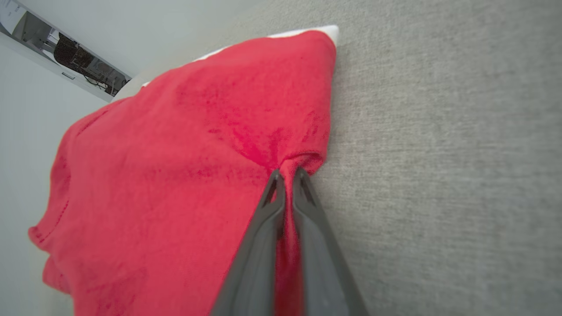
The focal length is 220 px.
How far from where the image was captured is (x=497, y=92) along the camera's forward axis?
8.9 cm

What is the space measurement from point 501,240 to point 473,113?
51mm

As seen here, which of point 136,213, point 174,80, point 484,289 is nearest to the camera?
point 484,289

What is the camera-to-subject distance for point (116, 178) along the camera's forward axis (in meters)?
0.124

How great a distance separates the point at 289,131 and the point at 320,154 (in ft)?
0.065

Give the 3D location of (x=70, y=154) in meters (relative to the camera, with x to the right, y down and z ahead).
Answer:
(-0.145, -0.002, 0.144)

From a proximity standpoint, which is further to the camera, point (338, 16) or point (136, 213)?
point (338, 16)

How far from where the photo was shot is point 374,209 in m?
0.094

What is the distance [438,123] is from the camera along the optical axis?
0.313ft

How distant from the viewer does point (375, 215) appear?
0.093m

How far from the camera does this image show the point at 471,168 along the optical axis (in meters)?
0.083

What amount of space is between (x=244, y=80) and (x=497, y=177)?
12.2 centimetres

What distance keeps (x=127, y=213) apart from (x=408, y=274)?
13.7cm

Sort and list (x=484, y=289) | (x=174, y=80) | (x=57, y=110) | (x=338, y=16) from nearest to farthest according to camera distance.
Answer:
1. (x=484, y=289)
2. (x=174, y=80)
3. (x=338, y=16)
4. (x=57, y=110)

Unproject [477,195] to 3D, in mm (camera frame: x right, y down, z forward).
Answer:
(73, 14, 78)

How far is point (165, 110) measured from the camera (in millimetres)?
131

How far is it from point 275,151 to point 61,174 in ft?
0.503

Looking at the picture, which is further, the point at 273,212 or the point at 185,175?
the point at 185,175

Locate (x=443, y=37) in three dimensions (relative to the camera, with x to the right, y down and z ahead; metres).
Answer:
(0.088, -0.064, 0.113)

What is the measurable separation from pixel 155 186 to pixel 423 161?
0.135 meters

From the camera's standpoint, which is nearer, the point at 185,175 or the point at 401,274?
the point at 401,274

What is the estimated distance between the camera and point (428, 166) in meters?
0.090

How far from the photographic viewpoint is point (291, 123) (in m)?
0.108
